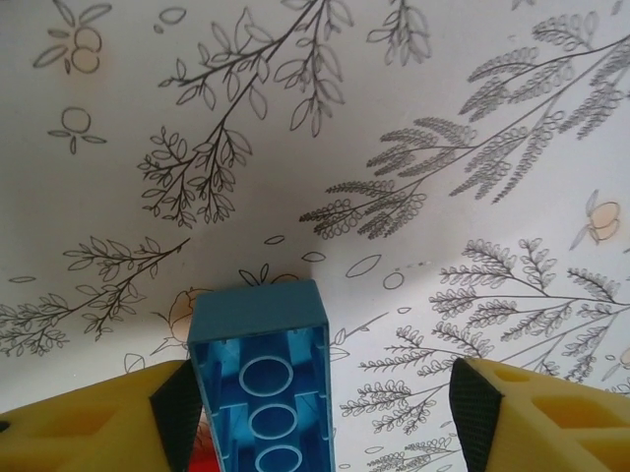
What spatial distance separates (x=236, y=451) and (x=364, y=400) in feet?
0.155

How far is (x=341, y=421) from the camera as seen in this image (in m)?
0.136

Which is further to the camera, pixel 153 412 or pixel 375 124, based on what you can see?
pixel 375 124

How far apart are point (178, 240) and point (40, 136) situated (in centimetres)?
3.7

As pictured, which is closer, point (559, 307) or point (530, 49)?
point (530, 49)

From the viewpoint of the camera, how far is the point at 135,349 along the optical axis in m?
0.109

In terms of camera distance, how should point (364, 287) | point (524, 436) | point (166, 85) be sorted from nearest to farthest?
point (524, 436), point (166, 85), point (364, 287)

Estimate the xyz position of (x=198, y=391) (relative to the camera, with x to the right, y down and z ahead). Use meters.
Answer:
(-0.029, 0.037, 0.091)

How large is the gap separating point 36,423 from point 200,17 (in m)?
0.081

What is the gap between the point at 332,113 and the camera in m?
0.091

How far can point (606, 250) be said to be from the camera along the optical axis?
12.4 cm

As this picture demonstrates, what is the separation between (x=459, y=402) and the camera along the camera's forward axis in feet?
0.295

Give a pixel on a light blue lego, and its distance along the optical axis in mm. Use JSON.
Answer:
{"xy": [261, 379], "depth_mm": 96}

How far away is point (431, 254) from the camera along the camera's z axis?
112 millimetres

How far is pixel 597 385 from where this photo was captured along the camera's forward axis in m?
0.152

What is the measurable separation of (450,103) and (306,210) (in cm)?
4.5

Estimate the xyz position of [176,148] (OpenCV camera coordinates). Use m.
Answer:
(-0.033, -0.020, 0.089)

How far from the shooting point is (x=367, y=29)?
8.5 centimetres
